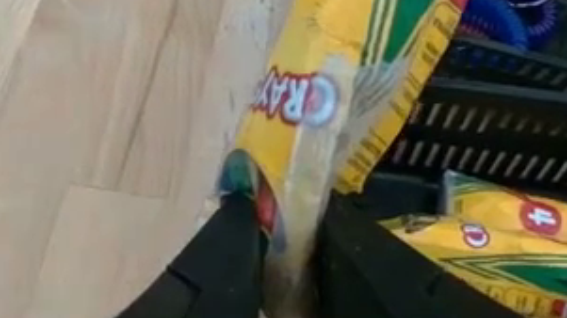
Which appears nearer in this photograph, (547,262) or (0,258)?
(547,262)

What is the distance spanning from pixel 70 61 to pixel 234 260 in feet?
0.773

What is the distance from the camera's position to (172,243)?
0.812 feet

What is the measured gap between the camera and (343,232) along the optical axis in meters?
0.090

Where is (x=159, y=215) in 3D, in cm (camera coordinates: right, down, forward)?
(-5.2, 2.3, 25.3)

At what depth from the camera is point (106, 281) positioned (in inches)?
9.31

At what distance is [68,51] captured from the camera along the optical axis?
0.287 metres

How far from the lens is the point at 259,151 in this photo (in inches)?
3.82

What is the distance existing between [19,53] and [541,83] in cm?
23.6

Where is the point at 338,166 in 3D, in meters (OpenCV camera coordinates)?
(0.008, 0.001, 0.095)

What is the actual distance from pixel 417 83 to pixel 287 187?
0.030 m

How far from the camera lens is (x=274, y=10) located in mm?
316

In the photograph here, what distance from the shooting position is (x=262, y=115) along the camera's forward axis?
0.098 m

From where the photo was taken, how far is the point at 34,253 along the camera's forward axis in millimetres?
238

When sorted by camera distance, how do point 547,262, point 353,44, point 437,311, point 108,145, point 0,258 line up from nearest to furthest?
1. point 437,311
2. point 353,44
3. point 547,262
4. point 0,258
5. point 108,145

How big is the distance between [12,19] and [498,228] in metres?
0.241

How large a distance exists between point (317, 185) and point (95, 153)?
0.192 metres

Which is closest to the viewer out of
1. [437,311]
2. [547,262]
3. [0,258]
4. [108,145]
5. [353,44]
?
[437,311]

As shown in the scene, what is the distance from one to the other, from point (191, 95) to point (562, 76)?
15.8 cm

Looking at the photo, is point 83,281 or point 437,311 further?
point 83,281

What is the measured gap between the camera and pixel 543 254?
211 mm

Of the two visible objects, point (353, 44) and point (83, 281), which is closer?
point (353, 44)

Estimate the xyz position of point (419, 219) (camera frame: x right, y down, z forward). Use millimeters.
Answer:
(47, 21, 224)
